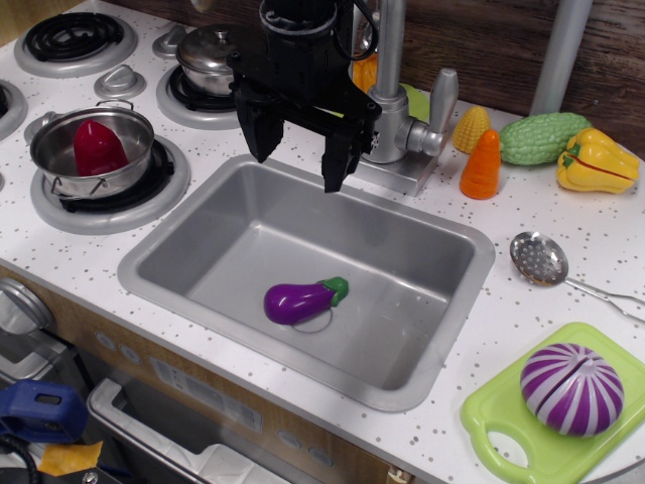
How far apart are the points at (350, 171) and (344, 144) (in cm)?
4.9
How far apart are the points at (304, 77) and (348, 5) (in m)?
0.045
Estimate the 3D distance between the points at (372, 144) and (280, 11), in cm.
8.8
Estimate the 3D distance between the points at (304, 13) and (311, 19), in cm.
0.5
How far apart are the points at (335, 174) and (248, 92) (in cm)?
7.1
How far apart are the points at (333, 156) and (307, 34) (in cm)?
7.5
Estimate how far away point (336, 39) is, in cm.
33.3
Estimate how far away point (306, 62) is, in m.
0.320
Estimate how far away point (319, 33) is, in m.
0.306
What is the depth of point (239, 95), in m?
0.365
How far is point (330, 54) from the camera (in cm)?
33.5
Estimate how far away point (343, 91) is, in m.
0.344
